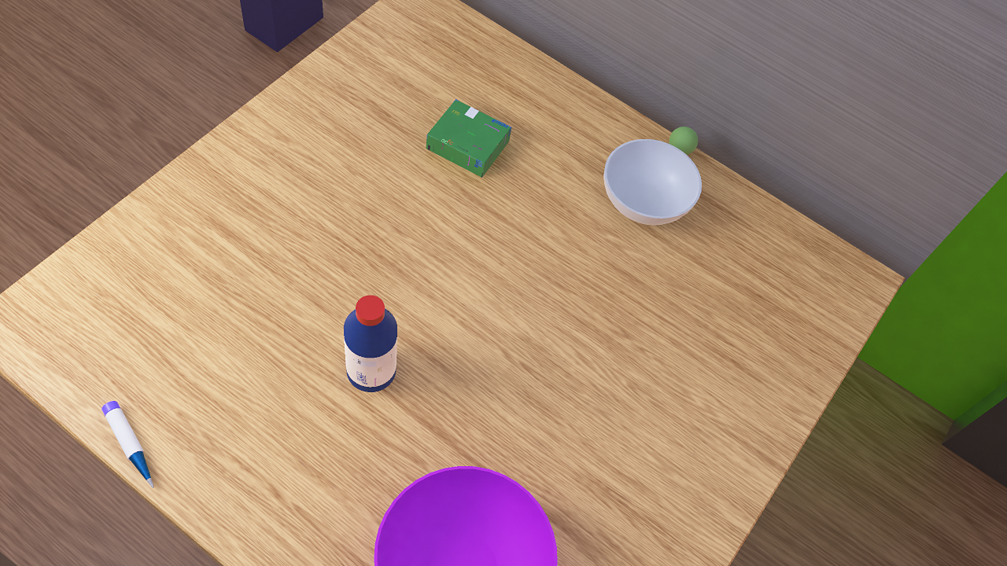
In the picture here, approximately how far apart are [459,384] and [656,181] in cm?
41.4

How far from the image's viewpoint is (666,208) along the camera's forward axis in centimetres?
128.1

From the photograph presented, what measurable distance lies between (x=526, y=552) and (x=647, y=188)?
1.759ft

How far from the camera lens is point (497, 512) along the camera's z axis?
3.361ft

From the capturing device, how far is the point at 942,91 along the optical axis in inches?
43.67

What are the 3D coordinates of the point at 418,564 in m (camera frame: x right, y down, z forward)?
(-0.090, 0.297, 0.999)

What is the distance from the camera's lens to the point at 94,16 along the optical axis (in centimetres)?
260.6

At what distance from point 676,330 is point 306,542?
512mm

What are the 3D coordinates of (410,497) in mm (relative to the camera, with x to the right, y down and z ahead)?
(-98, 225, 995)

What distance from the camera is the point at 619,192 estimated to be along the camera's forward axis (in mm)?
1286

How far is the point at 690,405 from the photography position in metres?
1.14

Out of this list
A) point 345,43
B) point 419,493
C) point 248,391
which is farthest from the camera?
point 345,43

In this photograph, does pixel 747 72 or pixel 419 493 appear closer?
pixel 419 493

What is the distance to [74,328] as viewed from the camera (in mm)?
1100

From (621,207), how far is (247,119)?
0.52m

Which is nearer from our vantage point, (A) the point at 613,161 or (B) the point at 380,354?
(B) the point at 380,354

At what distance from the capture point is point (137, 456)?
3.331 feet
